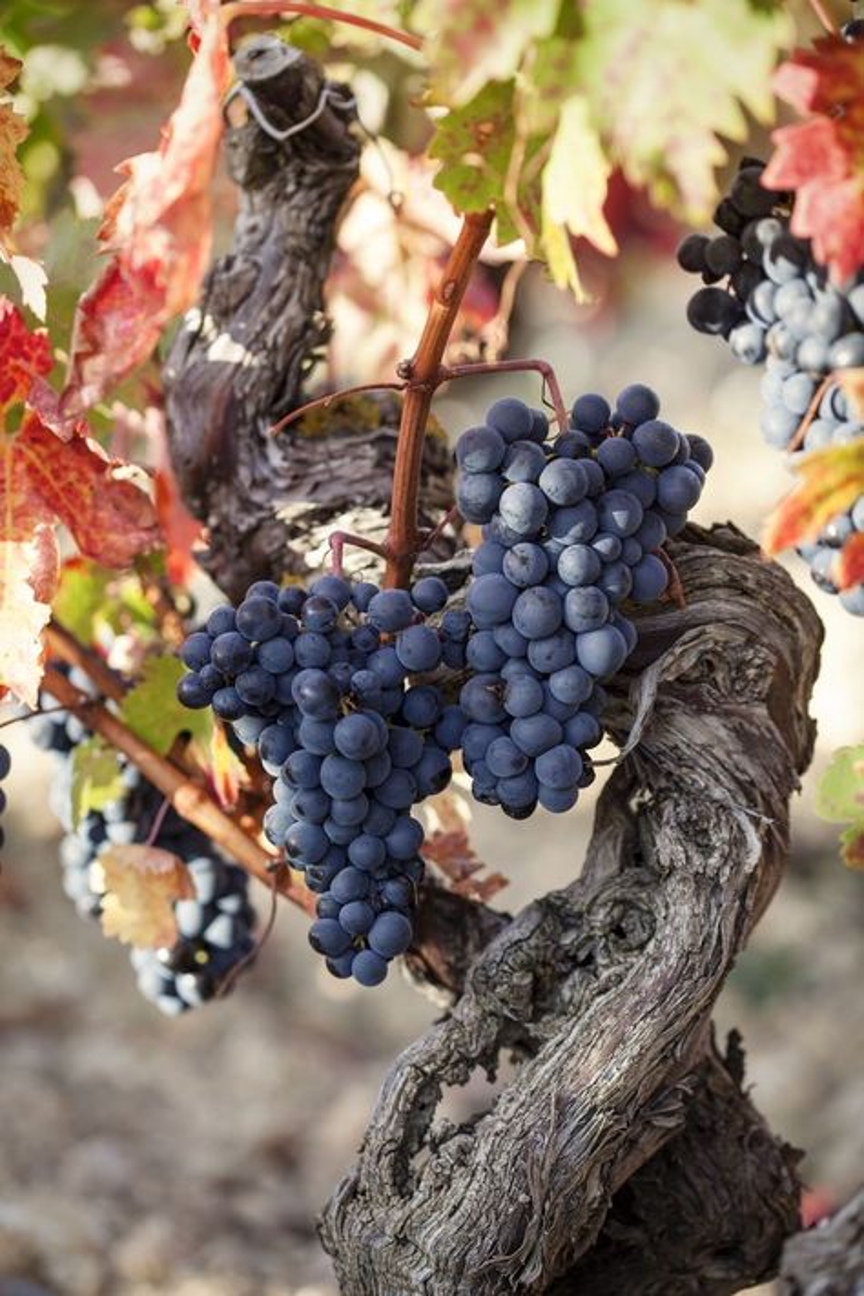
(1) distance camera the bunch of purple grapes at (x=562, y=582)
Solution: roughly 64.1 centimetres
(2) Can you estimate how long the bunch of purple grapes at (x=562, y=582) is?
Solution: roughly 12.1 centimetres
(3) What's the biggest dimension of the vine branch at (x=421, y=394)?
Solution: roughly 11.4 centimetres
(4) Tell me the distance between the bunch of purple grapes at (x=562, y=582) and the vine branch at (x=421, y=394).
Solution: roughly 7.8 centimetres
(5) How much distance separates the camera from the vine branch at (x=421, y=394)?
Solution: roughly 67.4 centimetres
